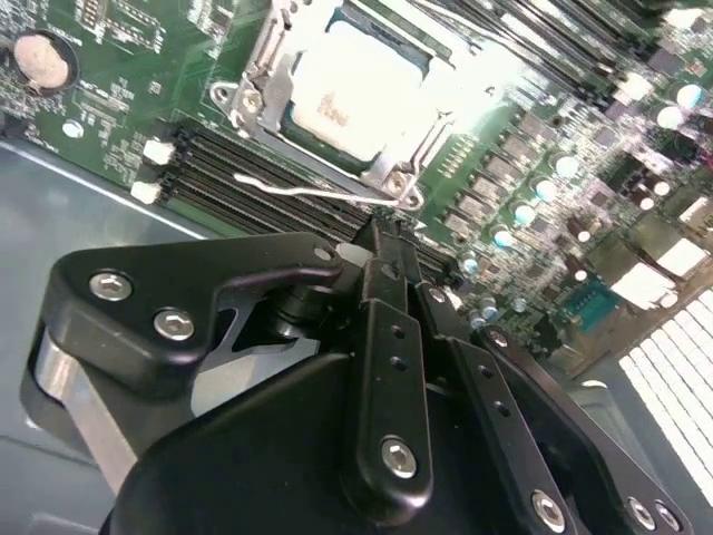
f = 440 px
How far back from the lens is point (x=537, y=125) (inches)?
7.0

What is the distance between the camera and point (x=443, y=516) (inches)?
2.5

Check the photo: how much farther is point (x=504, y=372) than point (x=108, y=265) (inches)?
1.3

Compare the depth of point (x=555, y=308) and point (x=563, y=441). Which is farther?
point (x=555, y=308)

